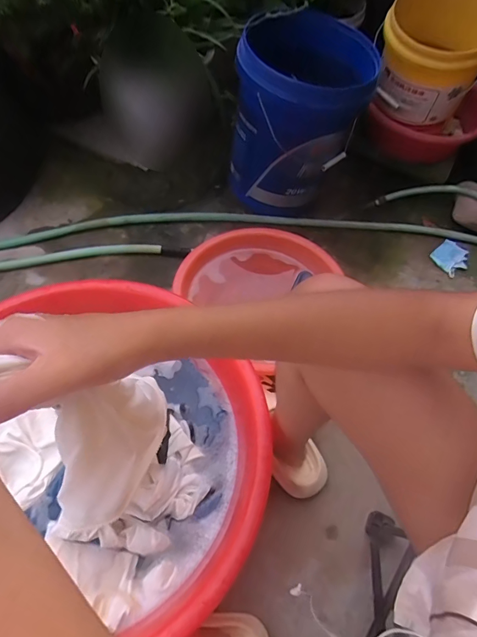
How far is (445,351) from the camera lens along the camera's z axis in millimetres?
283

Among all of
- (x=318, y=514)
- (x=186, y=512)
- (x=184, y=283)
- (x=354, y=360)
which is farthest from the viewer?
(x=184, y=283)

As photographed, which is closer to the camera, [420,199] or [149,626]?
[149,626]

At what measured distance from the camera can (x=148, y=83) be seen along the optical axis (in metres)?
1.012

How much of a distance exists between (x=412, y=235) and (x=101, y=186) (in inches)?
33.61

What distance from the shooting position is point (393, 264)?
1013 millimetres

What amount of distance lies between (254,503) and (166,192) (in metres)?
0.844

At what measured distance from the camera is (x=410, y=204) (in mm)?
1077

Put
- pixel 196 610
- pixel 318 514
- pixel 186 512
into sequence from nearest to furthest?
pixel 196 610, pixel 186 512, pixel 318 514

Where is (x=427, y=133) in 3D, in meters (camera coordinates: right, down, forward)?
(0.484, -0.474, 1.005)

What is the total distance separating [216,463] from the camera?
630 mm

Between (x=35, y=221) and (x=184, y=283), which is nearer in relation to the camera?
(x=184, y=283)

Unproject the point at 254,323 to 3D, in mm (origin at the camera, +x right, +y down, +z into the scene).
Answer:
(11, 3, 262)

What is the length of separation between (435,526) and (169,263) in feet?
2.581

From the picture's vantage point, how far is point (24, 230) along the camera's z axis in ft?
3.317

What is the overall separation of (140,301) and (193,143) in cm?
55.6

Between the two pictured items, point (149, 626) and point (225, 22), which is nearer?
point (149, 626)

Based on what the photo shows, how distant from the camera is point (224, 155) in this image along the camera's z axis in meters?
1.080

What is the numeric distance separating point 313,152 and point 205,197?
1.162 feet

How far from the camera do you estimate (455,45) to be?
107.8 cm

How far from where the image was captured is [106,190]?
107.1 centimetres

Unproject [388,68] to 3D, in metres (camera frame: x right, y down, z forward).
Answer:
(0.354, -0.591, 0.928)
